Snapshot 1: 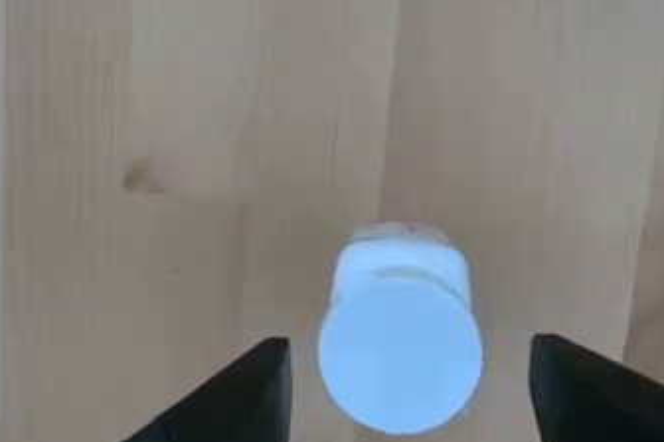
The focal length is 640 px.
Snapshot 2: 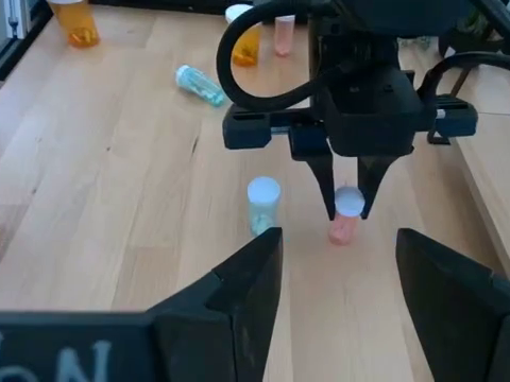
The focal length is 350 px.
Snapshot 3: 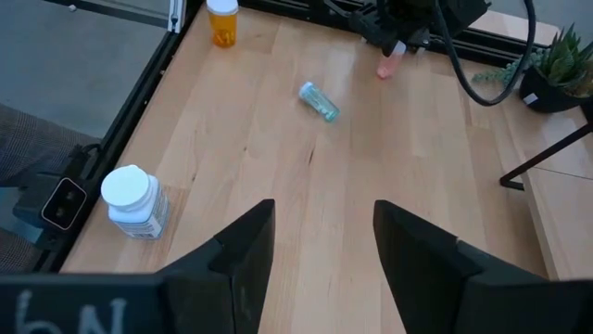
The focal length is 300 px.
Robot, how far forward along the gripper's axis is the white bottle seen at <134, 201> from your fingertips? around 137mm
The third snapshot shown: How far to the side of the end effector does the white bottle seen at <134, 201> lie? left 152mm
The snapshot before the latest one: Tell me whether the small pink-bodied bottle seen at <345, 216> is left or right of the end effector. right
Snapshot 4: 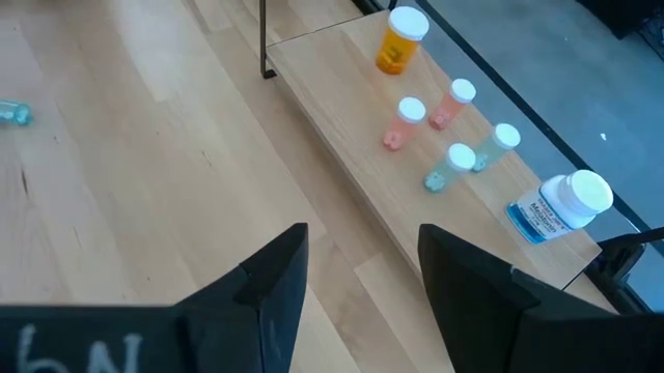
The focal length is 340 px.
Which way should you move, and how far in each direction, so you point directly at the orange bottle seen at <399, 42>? right 65mm, up 74mm
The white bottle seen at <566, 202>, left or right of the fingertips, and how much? right 196mm
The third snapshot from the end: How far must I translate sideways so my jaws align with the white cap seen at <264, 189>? left 46mm
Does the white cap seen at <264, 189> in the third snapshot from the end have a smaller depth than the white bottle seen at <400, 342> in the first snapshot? no
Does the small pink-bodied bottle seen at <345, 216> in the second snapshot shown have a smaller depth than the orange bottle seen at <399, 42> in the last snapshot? yes
